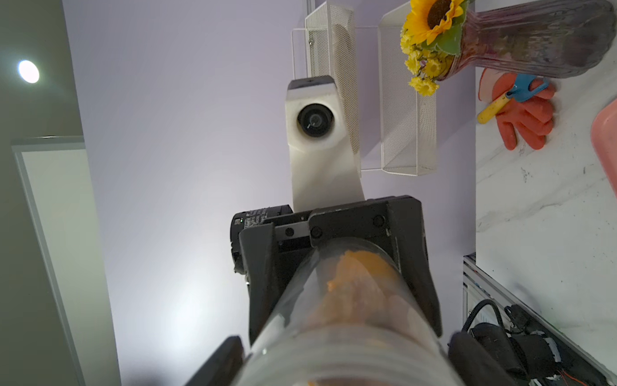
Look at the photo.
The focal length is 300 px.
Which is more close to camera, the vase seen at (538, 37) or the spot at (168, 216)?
The vase seen at (538, 37) is closest.
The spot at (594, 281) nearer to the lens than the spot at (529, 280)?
Yes
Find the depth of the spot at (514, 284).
Approximately 0.583 metres.
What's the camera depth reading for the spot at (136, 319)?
Maybe 0.842 metres.
